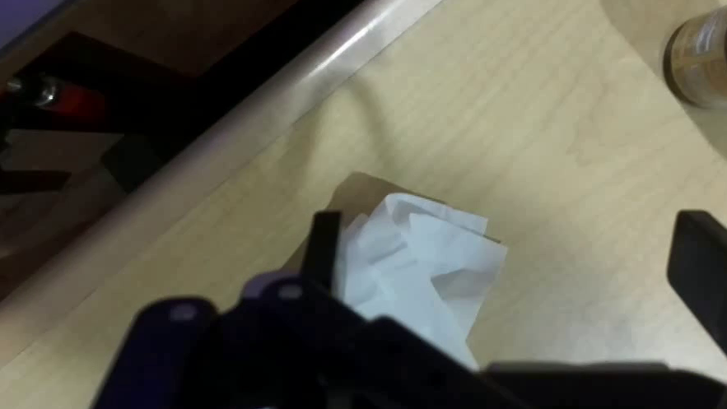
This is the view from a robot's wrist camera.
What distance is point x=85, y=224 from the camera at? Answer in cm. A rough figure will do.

108

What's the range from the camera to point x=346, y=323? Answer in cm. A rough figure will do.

10

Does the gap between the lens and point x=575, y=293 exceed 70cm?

No.

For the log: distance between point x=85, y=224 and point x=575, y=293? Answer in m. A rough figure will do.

0.97

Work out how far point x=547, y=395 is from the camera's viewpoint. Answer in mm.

90

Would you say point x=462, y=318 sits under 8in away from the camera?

No.

